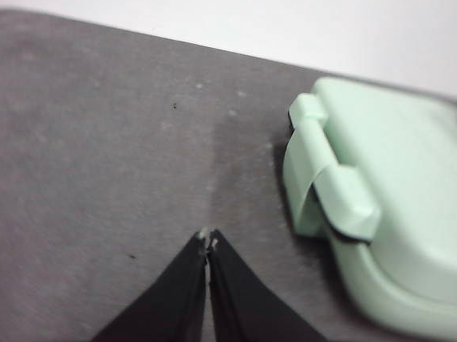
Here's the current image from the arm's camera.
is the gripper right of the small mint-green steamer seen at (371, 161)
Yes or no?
No.
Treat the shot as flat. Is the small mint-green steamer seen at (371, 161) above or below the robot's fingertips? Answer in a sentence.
The small mint-green steamer seen at (371, 161) appears above the robot's fingertips in the shot.
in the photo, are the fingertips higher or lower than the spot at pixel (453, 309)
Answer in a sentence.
In the photo, the fingertips appear higher than the spot at pixel (453, 309).
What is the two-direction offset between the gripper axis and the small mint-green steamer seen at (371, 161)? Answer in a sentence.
To center the small mint-green steamer seen at (371, 161) on the tool axis, the gripper moves 115 millimeters to the right and 22 millimeters down.
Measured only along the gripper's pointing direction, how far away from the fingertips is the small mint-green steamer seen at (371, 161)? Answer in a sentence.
The fingertips would draw even with the small mint-green steamer seen at (371, 161) after a forward move of 124 millimeters.
